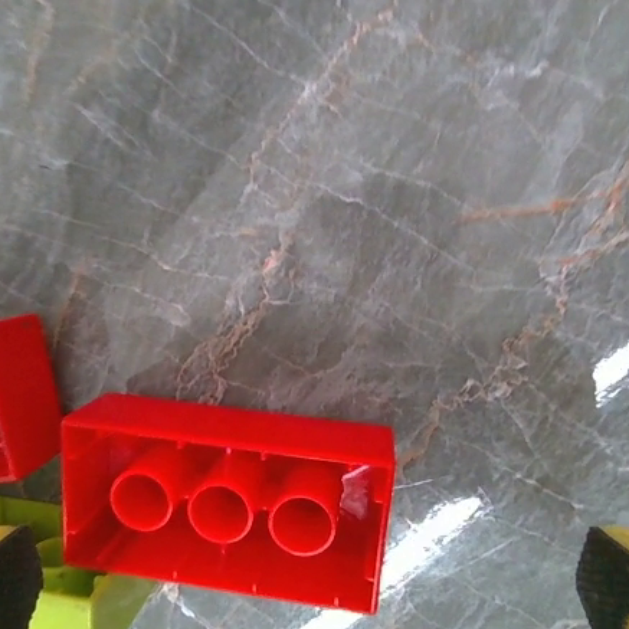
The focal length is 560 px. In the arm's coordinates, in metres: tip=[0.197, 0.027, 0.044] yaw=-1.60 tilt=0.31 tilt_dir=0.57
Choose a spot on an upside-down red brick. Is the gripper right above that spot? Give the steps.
Upside-down red brick: pixel (228, 497)
Spot straight below the gripper: (320, 511)
Gap right in the picture: about -0.020 m
Gap up in the picture: about -0.002 m
Picture right, in the arm's axes = (cos(yaw), sin(yaw)) = (cos(-1.60), sin(-1.60)) = (-0.029, -1.000)
Picture up, in the arm's axes = (-sin(yaw), cos(yaw)) = (1.000, -0.029)
Move = gap right * picture right + gap up * picture up = -0.020 * (-0.029, -1.000) + (-0.002) * (1.000, -0.029) = (-0.001, 0.020) m
New position = tip + move = (0.197, 0.027) + (-0.001, 0.020) = (0.196, 0.047) m
Length of the move = sqrt((-0.001)^2 + 0.020^2) = 0.02002 m
Lined up (within 0.02 m)? 0.02002 >= 0.02, so no
